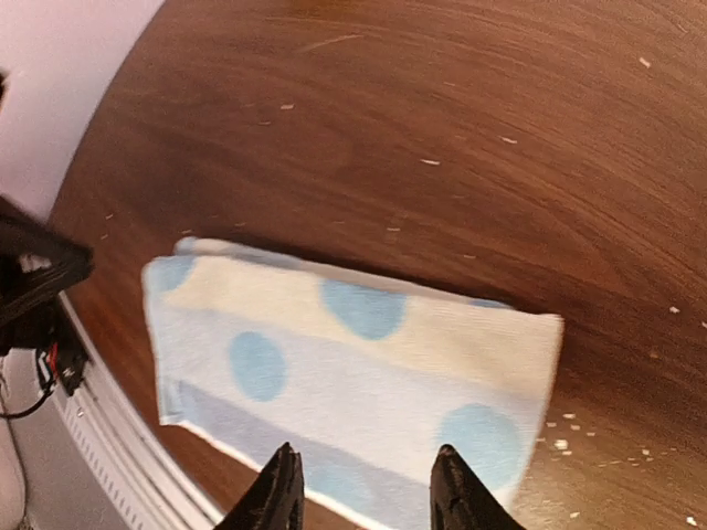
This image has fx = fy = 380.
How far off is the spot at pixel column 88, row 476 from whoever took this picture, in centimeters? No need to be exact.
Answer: It's about 30 centimeters away.
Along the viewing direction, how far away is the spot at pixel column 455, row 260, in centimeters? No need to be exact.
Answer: Maybe 19 centimeters.
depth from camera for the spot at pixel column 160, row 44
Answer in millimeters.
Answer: Maybe 364 millimeters.
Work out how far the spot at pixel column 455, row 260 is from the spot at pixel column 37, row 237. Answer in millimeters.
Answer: Best guess: 228 millimeters.
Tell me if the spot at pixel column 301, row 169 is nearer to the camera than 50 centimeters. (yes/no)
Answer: yes
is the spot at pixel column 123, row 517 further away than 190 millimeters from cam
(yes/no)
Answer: yes
